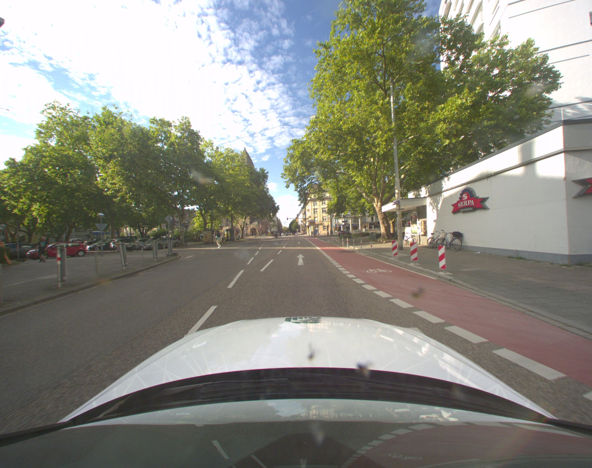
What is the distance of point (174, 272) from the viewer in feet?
29.9

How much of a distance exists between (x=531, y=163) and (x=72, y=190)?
45158 millimetres

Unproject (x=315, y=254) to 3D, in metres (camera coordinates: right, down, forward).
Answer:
(0.97, 1.41, 14.41)

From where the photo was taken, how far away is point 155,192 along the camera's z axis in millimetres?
26175

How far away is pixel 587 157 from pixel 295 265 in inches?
408

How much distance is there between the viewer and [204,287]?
625cm

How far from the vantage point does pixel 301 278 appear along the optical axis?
722cm

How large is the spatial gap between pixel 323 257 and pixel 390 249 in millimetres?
3769

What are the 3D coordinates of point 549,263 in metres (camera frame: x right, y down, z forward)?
(8.22, 1.01, 7.30)

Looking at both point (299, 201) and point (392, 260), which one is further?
point (299, 201)

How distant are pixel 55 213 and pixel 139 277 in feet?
151

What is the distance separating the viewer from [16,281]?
25.8 feet

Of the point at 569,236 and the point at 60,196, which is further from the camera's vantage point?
the point at 60,196

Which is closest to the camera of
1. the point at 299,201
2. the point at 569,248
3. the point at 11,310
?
the point at 11,310

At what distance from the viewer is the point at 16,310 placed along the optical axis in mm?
4835

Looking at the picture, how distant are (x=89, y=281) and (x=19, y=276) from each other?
446 centimetres

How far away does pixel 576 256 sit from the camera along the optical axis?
6.92m

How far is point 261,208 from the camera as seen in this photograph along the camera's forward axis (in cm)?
5644

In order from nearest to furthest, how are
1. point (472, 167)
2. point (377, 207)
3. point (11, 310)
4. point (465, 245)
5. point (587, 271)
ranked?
point (11, 310) < point (587, 271) < point (472, 167) < point (465, 245) < point (377, 207)

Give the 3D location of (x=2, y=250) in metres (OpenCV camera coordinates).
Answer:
(-16.16, 0.97, 12.02)

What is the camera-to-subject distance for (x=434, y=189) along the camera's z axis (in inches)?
581

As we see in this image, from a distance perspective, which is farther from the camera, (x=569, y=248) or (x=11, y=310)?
(x=569, y=248)

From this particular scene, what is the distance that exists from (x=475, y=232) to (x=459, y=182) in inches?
111
